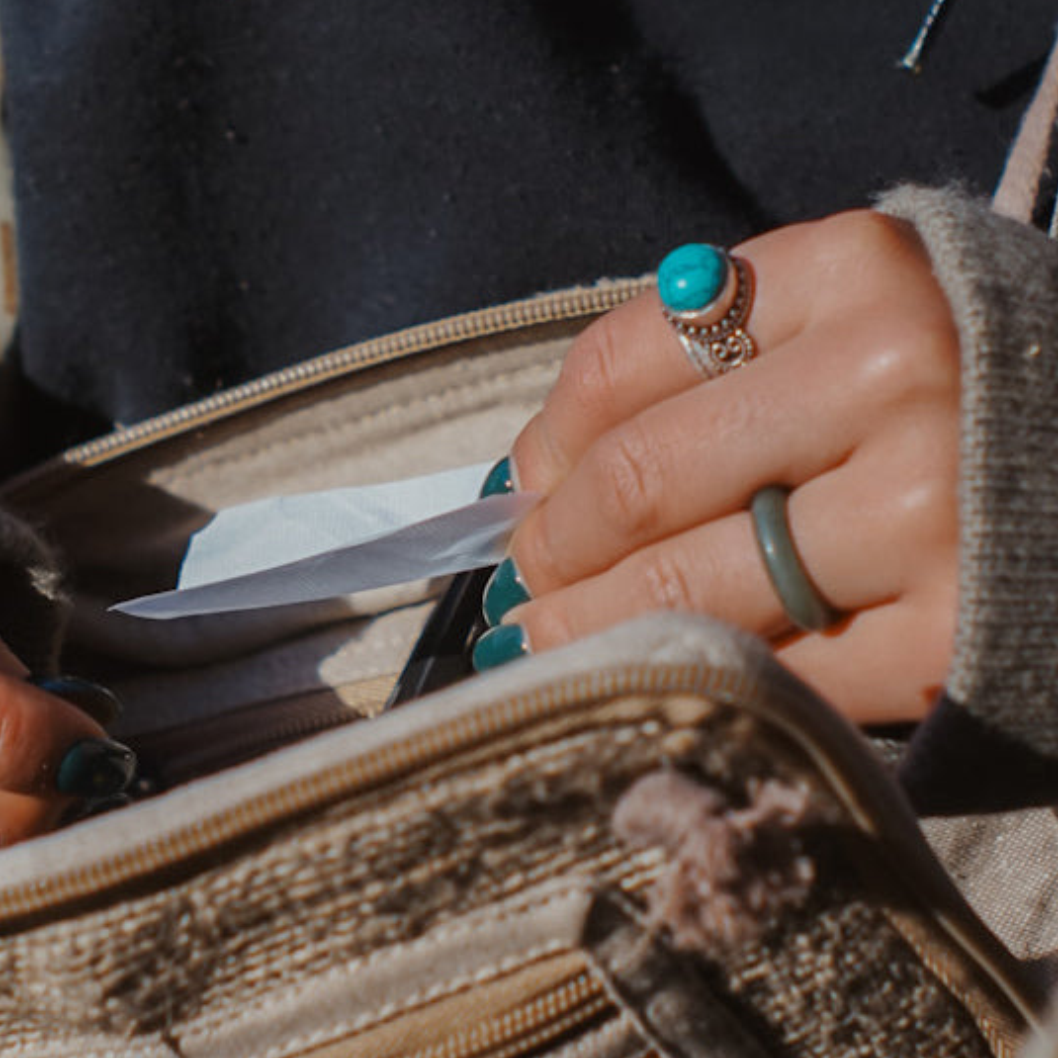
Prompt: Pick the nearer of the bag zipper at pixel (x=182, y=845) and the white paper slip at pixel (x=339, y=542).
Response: bag zipper

